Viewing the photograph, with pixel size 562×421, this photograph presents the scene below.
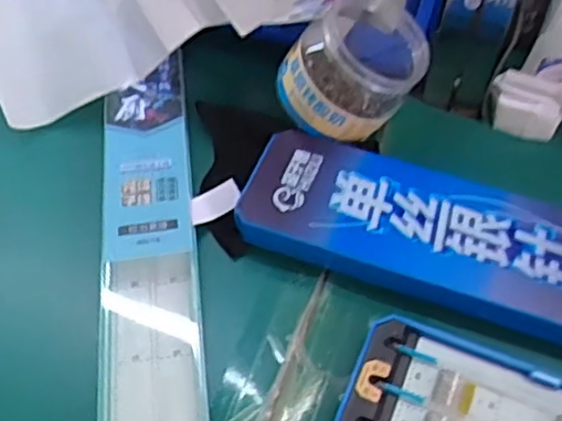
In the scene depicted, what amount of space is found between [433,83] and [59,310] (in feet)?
1.042

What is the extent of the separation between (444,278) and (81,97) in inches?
11.40

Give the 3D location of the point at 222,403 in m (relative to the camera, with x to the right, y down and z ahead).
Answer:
(-0.033, 0.109, 0.393)

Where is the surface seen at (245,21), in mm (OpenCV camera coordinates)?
(-24, -127, 483)

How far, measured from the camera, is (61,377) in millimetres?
388

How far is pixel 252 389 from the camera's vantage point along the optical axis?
394 mm

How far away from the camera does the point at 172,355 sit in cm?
40.3

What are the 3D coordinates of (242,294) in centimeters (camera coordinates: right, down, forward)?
(-2.4, 5.3, 44.2)

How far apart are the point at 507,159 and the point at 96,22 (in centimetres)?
32.7

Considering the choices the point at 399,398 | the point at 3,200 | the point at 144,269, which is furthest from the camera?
the point at 3,200

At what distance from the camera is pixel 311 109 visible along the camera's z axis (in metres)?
0.482

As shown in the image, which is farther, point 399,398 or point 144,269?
point 144,269

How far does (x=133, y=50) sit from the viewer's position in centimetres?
53.1

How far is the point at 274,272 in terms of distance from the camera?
45.1 cm

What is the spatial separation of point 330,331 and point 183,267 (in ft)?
0.320

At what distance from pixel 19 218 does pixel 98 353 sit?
0.141m

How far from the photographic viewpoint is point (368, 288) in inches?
17.24

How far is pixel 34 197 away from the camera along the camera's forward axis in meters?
0.504

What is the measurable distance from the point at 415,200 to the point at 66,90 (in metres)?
0.263

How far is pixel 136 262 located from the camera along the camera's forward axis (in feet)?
1.417

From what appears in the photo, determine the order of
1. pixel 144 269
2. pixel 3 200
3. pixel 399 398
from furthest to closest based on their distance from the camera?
pixel 3 200 → pixel 144 269 → pixel 399 398
